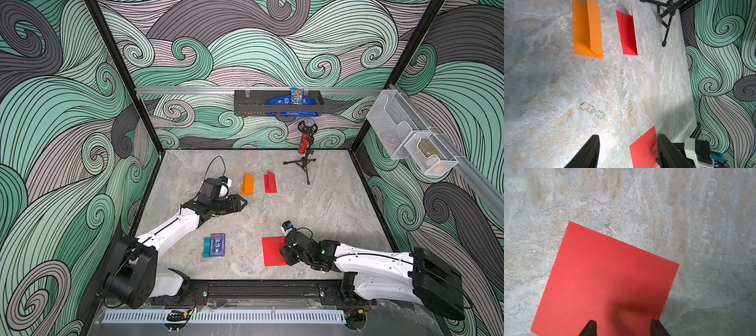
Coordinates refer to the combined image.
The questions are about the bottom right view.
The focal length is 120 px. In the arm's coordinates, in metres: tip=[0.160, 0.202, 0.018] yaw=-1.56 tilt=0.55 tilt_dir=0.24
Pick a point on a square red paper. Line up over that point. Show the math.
Square red paper: at (605, 277)
Spot straight below the gripper: (625, 320)
Error right in the picture ≈ -0.021 m
Error up in the picture ≈ 0.038 m
Picture right, in the arm's axes = (cos(yaw), sin(yaw)) = (cos(-1.56), sin(-1.56)) = (0.011, -1.000)
Picture up, in the arm's axes = (-sin(yaw), cos(yaw)) = (1.000, 0.011)
Move = error right × picture right + error up × picture up = -0.021 × (0.011, -1.000) + 0.038 × (1.000, 0.011) = (0.038, 0.021) m
New position = tip + move = (0.160, 0.202) + (0.038, 0.021) = (0.198, 0.223) m
Length of the move = √(0.038² + 0.021²) = 0.043 m
Lined up before moving (within 0.02 m)? 0.043 ≥ 0.02, so no
